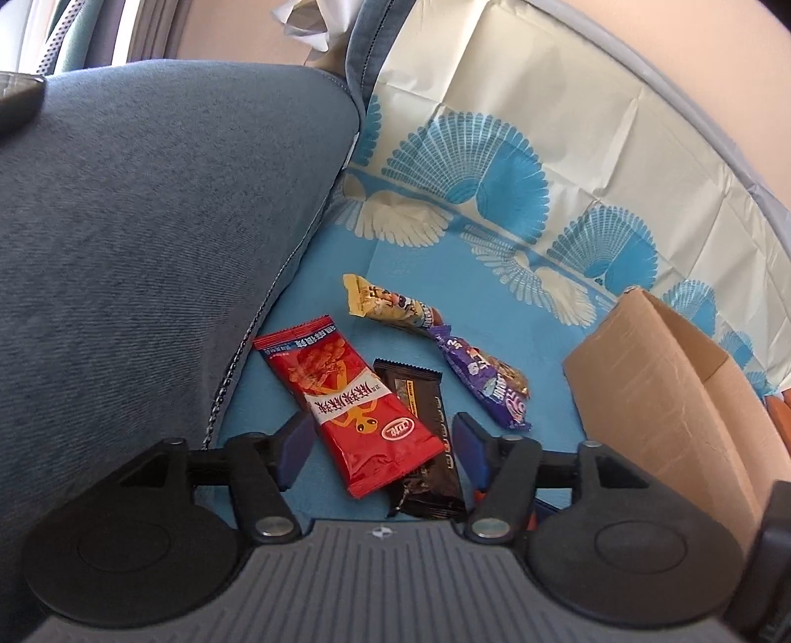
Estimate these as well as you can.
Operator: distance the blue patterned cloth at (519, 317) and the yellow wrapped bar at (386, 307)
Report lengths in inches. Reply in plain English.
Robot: Straight-line distance, the blue patterned cloth at (519, 317) to the yellow wrapped bar at (386, 307): 8.8 in.
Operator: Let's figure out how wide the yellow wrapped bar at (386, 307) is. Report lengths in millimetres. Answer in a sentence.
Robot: Measured across, the yellow wrapped bar at (386, 307) comes to 25 mm.
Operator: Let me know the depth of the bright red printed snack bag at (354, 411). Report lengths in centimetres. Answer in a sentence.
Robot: Seen from the camera, the bright red printed snack bag at (354, 411) lies at a depth of 22.6 cm.
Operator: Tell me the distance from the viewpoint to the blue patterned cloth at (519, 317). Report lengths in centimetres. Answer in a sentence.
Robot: The distance between the lens and the blue patterned cloth at (519, 317) is 43.3 cm.
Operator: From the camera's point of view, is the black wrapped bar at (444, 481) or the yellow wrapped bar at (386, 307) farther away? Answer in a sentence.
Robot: Of the yellow wrapped bar at (386, 307) and the black wrapped bar at (444, 481), the more remote from the camera is the yellow wrapped bar.
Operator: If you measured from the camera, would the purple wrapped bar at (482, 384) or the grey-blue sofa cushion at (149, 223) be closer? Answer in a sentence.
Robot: The purple wrapped bar at (482, 384) and the grey-blue sofa cushion at (149, 223) differ in depth, and the closer of them is the grey-blue sofa cushion.
